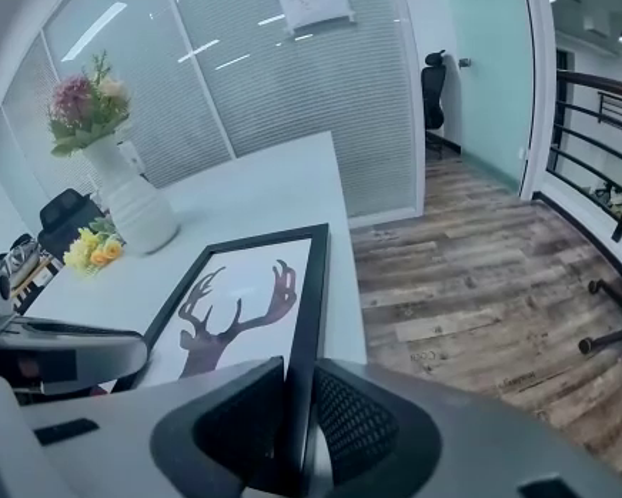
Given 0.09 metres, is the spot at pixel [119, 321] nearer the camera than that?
no

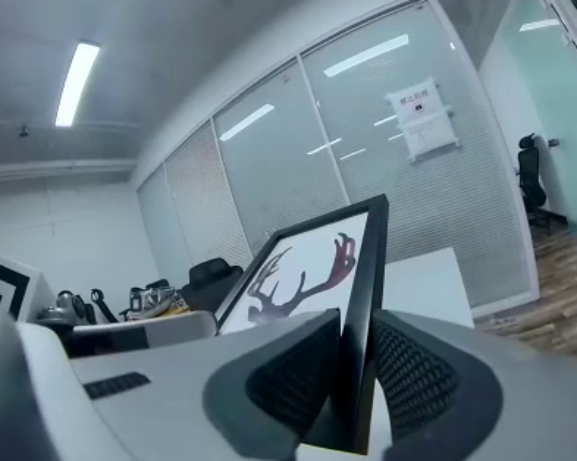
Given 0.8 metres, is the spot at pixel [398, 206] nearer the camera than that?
no

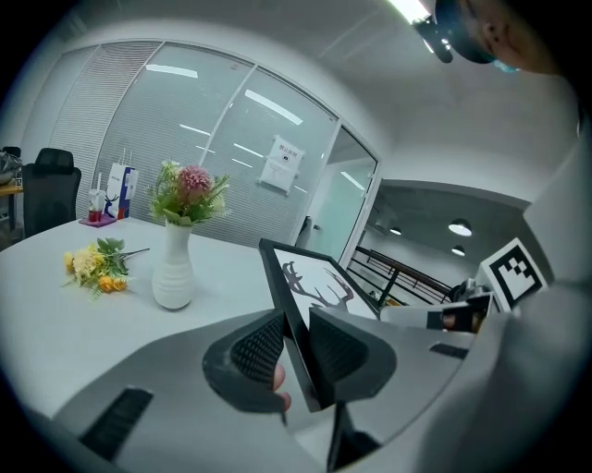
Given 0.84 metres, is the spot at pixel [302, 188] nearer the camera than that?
no

